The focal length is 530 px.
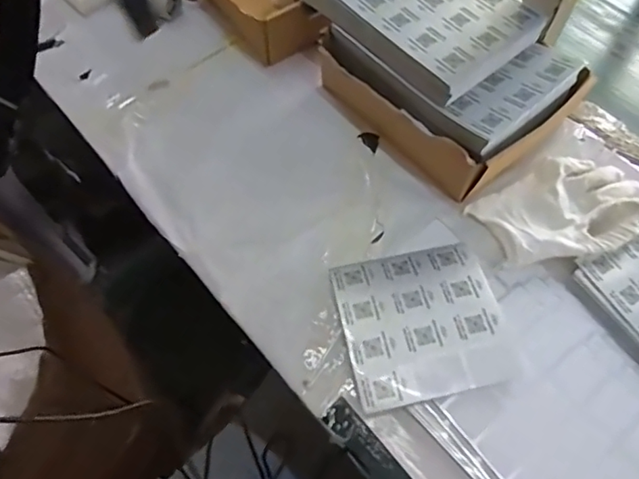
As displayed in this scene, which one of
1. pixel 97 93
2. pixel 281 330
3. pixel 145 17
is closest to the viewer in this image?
pixel 145 17

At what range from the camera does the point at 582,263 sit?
1.521 feet

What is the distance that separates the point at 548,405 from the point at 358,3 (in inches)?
15.33

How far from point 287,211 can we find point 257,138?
0.091 metres

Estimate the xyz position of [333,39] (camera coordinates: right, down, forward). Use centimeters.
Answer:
(1.4, -20.2, 52.5)

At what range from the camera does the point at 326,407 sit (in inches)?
16.72

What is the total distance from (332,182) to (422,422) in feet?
0.787

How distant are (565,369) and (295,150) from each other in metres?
0.320

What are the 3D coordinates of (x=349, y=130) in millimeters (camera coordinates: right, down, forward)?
(33, -117, 559)

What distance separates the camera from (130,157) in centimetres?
53.9

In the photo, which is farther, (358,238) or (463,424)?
(358,238)

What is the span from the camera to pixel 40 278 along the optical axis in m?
0.719

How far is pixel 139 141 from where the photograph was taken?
1.806 feet

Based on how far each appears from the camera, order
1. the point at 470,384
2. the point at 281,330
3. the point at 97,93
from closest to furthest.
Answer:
the point at 470,384 → the point at 281,330 → the point at 97,93

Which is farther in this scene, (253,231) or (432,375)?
(253,231)

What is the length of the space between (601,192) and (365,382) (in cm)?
29.7

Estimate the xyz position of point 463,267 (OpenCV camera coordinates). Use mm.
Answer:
(130, 25, 473)

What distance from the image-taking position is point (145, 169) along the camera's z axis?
531mm

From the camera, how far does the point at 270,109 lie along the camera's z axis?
1.848ft

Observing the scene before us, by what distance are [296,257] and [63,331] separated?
409 mm

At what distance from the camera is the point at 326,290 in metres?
0.470

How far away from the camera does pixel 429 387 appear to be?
1.366 feet

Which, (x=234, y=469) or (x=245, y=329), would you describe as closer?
(x=245, y=329)
